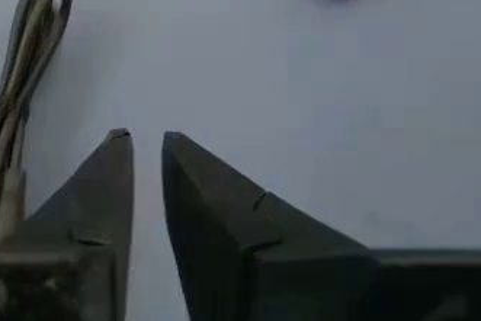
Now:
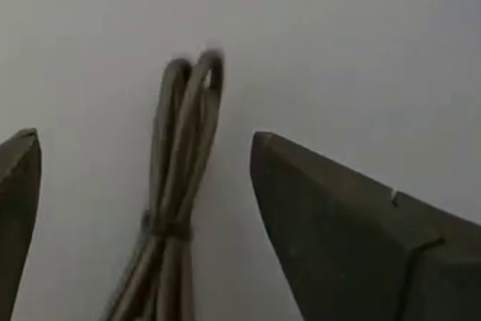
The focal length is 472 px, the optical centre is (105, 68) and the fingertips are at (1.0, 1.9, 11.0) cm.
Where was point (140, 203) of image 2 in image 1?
out of view
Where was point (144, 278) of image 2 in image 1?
out of view
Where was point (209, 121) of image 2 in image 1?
[52, 32]
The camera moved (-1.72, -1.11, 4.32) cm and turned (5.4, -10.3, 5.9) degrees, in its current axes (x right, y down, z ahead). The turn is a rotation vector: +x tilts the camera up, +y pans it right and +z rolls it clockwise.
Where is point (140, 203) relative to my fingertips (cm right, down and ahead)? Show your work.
In image 1: out of view, so can't triangulate
Depth ≈ 14.6 cm
Right of the camera = (x − centre x) × depth / focal length = (140 − 105) × 14.6 / 472 = 1.1 cm
Down from the camera = (y − centre y) × depth / focal length = (203 − 68) × 14.6 / 472 = 4.2 cm
Offset = (right, down, depth) − fingertips = (1.1, 4.2, 14.6) − (1.0, 1.9, 11.0) = (0.1, 2.3, 3.6) cm
Between the fingers? no
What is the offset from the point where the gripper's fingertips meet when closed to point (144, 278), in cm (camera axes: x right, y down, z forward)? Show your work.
In image 1: out of view, so can't triangulate
Depth ≈ 12.5 cm
Right of the camera = (x − centre x) × depth / focal length = (144 − 105) × 12.5 / 472 = 1.0 cm
Down from the camera = (y − centre y) × depth / focal length = (278 − 68) × 12.5 / 472 = 5.6 cm
Offset = (right, down, depth) − fingertips = (1.0, 5.6, 12.5) − (1.0, 1.9, 11.0) = (0.0, 3.7, 1.5) cm
Between the fingers? no
